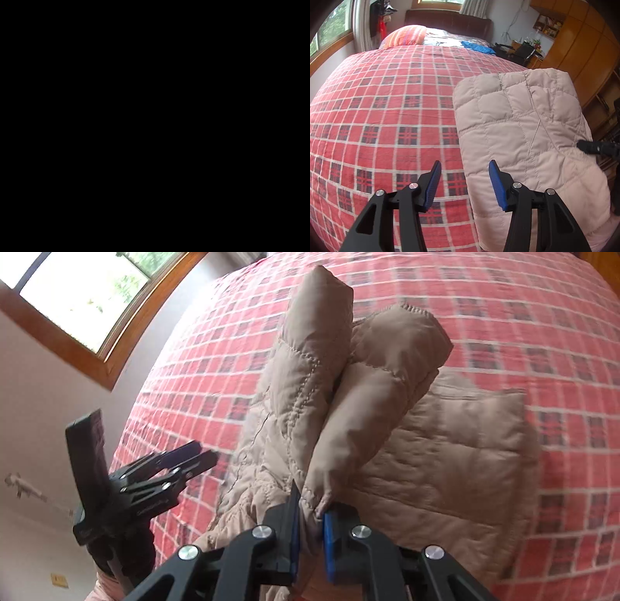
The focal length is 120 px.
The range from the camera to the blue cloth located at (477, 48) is 1359mm.
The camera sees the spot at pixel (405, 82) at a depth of 323mm.
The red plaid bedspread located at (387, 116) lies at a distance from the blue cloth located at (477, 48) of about 1632mm.
